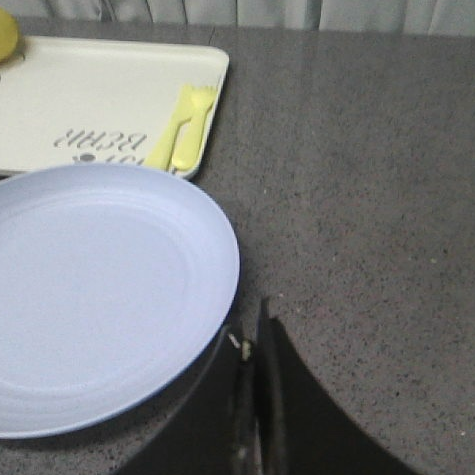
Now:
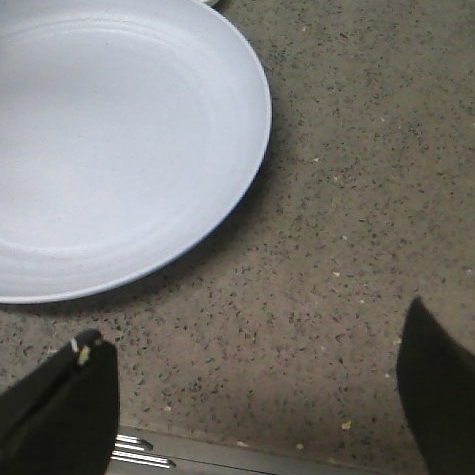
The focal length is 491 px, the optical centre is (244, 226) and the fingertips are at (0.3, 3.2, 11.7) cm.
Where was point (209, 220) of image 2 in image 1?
[190, 353]
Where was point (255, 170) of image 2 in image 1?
[228, 306]
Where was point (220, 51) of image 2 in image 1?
[196, 213]
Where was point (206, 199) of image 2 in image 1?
[188, 335]
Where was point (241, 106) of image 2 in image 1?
[215, 254]
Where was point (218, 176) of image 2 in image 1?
[198, 313]
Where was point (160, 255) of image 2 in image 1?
[149, 387]
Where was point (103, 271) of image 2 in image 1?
[99, 405]
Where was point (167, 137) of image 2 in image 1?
[154, 284]
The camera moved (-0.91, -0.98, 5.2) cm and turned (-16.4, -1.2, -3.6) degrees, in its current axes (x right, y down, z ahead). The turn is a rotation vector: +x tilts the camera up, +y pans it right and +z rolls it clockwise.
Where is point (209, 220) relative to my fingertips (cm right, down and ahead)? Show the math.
Match in image 1: (190, 353)
Lens distortion: small, but the parallax is too slight for a reliable depth
Estimated depth ~ 24.2 cm
Right of the camera = (x - centre x) * depth / focal length = (209 - 244) * 24.2 / 491 = -1.7 cm
Down from the camera = (y - centre y) * depth / focal length = (220 - 226) * 24.2 / 491 = -0.3 cm
Offset = (right, down, depth) - fingertips = (-1.7, -0.3, 24.2) - (0.3, 3.2, 11.7) = (-2.0, -3.5, 12.5) cm
Is that point where the fingertips would close? no
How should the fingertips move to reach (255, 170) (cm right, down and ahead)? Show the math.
Match in image 1: (228, 306)
Lens distortion: small
Without the rotation = (228, 306) rotated by (16.4, 1.2, 3.6) degrees = (238, 164)
Shift in x = 238 - 255 = -17 px
Pixels from centre = 238 - 244 = -6 px
Depth = (focal length * move right - pixels from centre * move ahead) / shift = (491 * (-0.91) - (-6) * 5.2) / (-17) = (-446.81 - (-31.2)) / (-17) = -415.61 / (-17) = 24.4 cm
Right of the camera = (x - centre x) * depth / focal length = (255 - 244) * 24.4 / 491 = 0.5 cm
Down from the camera = (y - centre y) * depth / focal length = (170 - 226) * 24.4 / 491 = -2.8 cm
Offset = (right, down, depth) - fingertips = (0.5, -2.8, 24.4) - (0.3, 3.2, 11.7) = (0.2, -6.0, 12.7) cm
Is that point where the fingertips would close? no
